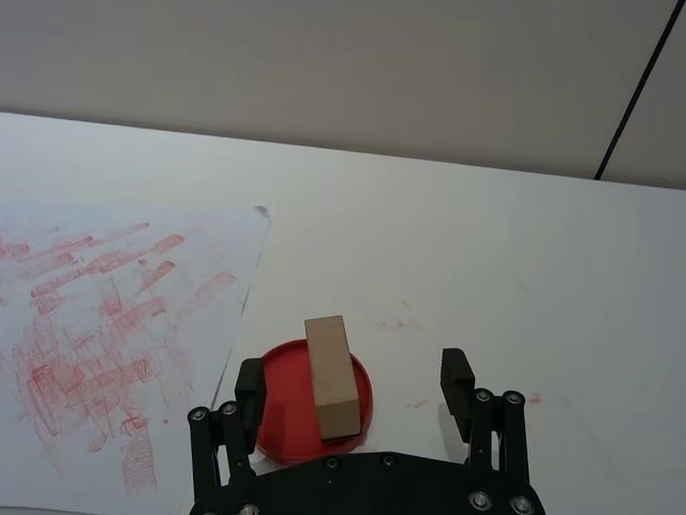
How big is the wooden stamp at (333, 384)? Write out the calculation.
Real span ≈ 5.4 cm
Edges: (323, 316), (342, 437)
Span in the image = √((342 - 323)² + (437 - 316)²) = 122 px
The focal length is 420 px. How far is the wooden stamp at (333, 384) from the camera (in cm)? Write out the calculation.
Distance = focal length × real span / span in the image = 420 × 5.4 / 122 = 18.6 cm
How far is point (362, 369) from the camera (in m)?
0.212
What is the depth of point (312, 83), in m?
0.345
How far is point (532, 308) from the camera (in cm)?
25.5
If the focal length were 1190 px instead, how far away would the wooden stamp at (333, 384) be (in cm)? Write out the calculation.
Distance = focal length × real span / span in the image = 1190 × 5.4 / 122 = 52.7 cm
